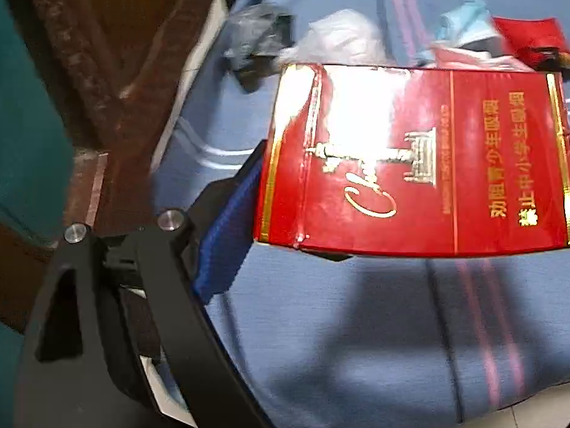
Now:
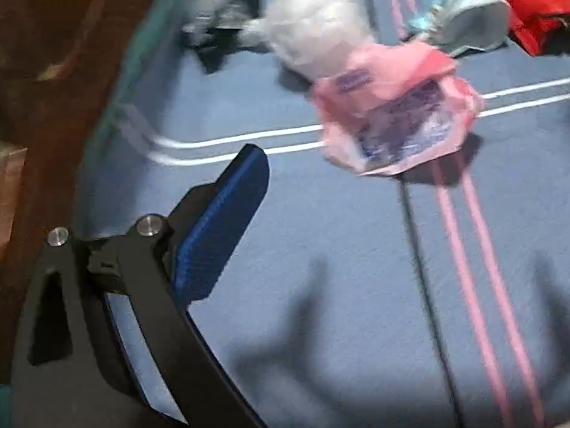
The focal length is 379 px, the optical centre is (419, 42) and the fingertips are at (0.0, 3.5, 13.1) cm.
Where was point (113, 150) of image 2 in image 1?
[171, 156]
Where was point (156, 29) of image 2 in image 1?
[203, 55]
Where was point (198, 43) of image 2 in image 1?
[238, 68]
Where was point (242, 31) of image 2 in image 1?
[277, 58]
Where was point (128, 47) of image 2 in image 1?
[184, 72]
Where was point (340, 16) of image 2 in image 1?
[364, 50]
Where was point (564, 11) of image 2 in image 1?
[551, 45]
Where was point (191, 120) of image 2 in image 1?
[233, 132]
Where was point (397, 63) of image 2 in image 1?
[409, 89]
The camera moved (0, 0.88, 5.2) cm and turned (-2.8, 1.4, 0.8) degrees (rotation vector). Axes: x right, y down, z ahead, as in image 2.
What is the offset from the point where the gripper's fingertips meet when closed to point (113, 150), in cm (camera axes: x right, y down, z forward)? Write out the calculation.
Match in image 1: (171, 156)
Lens distortion: too large to triangulate
Depth: about 15.3 cm
Right of the camera: about -17.2 cm
Down from the camera: about 6.1 cm
Offset = (right, down, depth) - fingertips = (-17.2, 6.1, 15.3) - (0.0, 3.5, 13.1) = (-17.2, 2.6, 2.2) cm
Is that point where the fingertips would close? no
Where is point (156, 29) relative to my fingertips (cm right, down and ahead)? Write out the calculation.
Match in image 1: (203, 55)
Lens distortion: too large to triangulate
Depth: about 22.3 cm
Right of the camera: about -18.8 cm
Down from the camera: about -1.0 cm
Offset = (right, down, depth) - fingertips = (-18.8, -1.0, 22.3) - (0.0, 3.5, 13.1) = (-18.8, -4.5, 9.2) cm
Is that point where the fingertips would close? no
